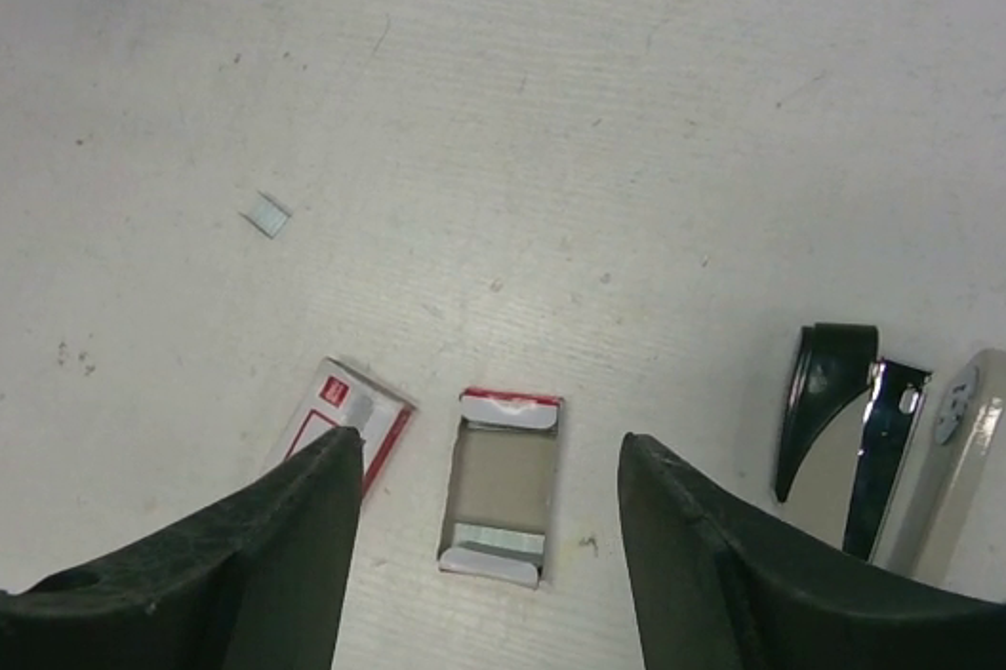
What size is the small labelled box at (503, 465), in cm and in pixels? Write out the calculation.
Actual span ≈ 6.8 cm
Edges: (489, 578), (513, 395)
Span in pixels = √((513 - 489)² + (578 - 395)²) = 185 px
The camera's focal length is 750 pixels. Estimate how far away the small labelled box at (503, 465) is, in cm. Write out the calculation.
Distance from the camera = focal length × actual span / span in pixels = 750 × 6.8 / 185 = 27.6 cm
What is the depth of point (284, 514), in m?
0.098
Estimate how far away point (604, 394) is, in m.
0.286
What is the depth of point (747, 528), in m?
0.093
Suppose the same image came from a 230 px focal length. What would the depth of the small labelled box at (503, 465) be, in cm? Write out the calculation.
Distance from the camera = focal length × actual span / span in pixels = 230 × 6.8 / 185 = 8.5 cm
